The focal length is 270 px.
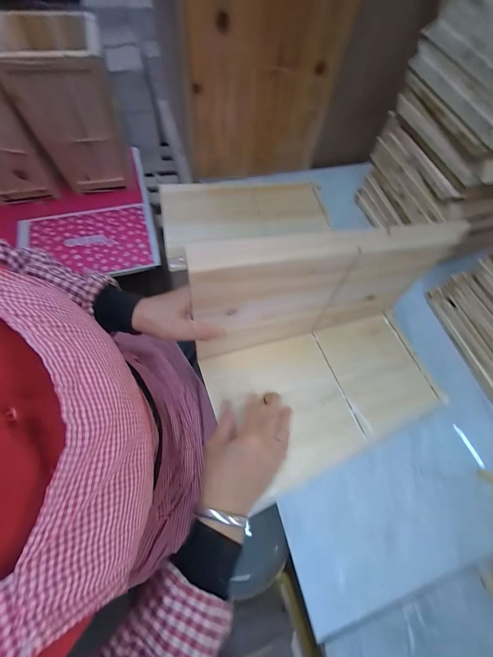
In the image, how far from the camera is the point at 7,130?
2.339 feet

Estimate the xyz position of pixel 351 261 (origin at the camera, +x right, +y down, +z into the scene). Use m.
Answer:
(0.127, -0.082, 0.327)

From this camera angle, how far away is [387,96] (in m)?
0.602

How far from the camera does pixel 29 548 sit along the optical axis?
13.2 cm

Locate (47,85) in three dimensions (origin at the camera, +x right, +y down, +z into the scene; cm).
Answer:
(-52.1, -63.8, 70.2)

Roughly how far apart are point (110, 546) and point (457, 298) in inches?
22.73

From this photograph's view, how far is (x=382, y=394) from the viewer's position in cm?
43.0

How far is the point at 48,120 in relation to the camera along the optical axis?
78.2 cm

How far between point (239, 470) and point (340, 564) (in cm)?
20.8

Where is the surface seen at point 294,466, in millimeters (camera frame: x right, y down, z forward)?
(68, 195, 380)

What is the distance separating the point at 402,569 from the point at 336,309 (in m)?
0.360

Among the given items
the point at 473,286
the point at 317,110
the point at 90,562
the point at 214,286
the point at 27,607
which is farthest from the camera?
the point at 317,110

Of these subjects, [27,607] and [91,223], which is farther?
[91,223]

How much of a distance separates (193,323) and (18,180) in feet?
3.151

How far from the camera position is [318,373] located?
0.437m

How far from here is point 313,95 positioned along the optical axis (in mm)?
528

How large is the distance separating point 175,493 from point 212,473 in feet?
0.630

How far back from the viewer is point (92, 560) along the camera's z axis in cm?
16.1

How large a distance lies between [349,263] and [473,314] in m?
0.290

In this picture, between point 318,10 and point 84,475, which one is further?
point 318,10

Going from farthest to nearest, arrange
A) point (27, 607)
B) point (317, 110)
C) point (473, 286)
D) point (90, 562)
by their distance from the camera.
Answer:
point (317, 110) > point (473, 286) > point (90, 562) > point (27, 607)

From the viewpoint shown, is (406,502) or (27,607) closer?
(27,607)

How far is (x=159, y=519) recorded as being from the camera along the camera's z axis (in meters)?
0.402
